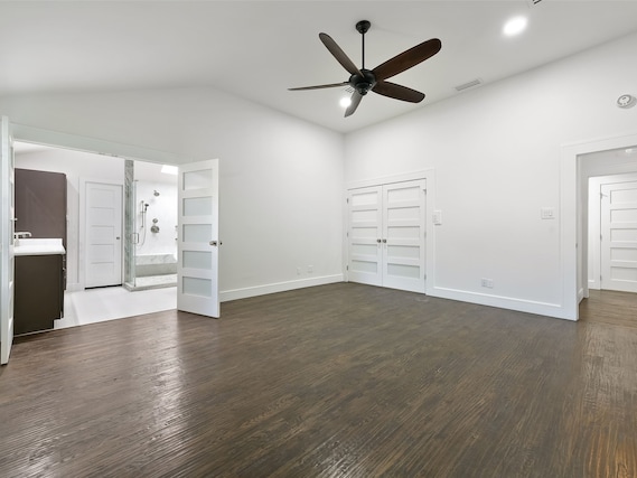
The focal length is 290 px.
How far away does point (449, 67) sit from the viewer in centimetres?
377

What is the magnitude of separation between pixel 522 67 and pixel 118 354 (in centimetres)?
567

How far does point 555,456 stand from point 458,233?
3.57 metres

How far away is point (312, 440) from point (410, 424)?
55 cm

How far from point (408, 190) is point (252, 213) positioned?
2797 mm

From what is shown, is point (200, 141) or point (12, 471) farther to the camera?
point (200, 141)

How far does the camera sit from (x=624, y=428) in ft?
5.15

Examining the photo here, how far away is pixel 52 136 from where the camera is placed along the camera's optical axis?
3.18 m

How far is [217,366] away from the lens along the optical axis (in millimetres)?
2363

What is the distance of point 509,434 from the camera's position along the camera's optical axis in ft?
5.03

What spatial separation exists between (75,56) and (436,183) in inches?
187

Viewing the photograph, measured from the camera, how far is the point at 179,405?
5.98ft

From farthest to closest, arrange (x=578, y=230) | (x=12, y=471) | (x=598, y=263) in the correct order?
(x=598, y=263), (x=578, y=230), (x=12, y=471)

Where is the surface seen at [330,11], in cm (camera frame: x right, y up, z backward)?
(12, 214, -275)

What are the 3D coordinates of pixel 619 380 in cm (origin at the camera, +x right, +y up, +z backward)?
(218, -102, -208)

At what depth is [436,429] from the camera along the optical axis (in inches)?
62.4

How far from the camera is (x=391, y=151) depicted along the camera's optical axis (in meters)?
5.50

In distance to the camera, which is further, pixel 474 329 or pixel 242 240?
pixel 242 240

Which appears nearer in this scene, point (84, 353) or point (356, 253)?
point (84, 353)

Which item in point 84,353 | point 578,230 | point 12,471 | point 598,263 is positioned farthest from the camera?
point 598,263

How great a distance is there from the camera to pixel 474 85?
167 inches

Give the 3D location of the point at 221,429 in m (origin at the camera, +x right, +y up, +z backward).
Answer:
(-0.53, -1.04, -1.60)

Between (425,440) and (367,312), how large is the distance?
7.85 feet
